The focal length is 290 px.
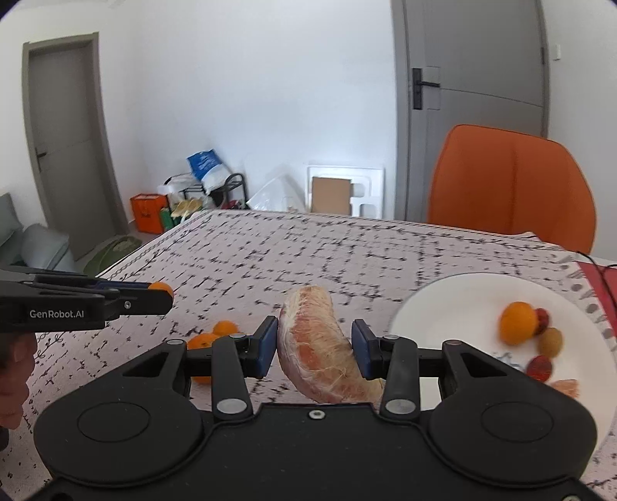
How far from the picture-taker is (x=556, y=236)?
0.54 m

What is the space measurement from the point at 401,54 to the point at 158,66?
1.80 metres

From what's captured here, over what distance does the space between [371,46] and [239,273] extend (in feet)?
5.00

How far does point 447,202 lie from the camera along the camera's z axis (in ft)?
1.88

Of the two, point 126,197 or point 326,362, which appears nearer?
point 326,362

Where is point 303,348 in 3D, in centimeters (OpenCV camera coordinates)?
(-0.5, 3.7, 11.0)

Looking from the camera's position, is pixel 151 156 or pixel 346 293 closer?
pixel 346 293

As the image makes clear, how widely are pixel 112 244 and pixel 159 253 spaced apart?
2456mm

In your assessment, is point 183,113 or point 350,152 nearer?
point 350,152

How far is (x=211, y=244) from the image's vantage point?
420mm

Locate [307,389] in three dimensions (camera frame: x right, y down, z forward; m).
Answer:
(-0.004, 0.052, 0.102)

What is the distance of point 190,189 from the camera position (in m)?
1.93

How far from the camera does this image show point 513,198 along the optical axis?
1.935ft

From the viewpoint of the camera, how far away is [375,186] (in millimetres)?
1622

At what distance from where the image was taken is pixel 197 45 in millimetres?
1505

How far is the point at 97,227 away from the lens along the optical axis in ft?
7.05

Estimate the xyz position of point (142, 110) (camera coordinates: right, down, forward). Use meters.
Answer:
(-1.472, -1.223, 1.887)

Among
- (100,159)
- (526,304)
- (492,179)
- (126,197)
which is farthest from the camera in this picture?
(126,197)

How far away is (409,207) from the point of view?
1621 millimetres

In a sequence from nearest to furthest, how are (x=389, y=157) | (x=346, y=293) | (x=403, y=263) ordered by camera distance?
(x=346, y=293) → (x=403, y=263) → (x=389, y=157)

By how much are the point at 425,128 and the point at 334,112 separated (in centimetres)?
52.4

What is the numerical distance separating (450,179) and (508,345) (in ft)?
1.49

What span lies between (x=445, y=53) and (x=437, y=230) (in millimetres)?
1338
